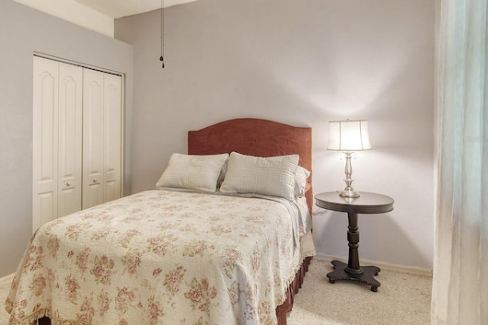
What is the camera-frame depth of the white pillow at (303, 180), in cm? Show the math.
Opposite edges: (303, 167), (297, 198)
Actual size across the line of sight ≈ 26.7 cm
Size in pixels = √((303 − 297)² + (198 − 167)²) = 32 px
Focal length ≈ 330 px
Distance from the camera = focal length × actual size / size in pixels = 330 × 26.7 / 32 = 275.3 cm
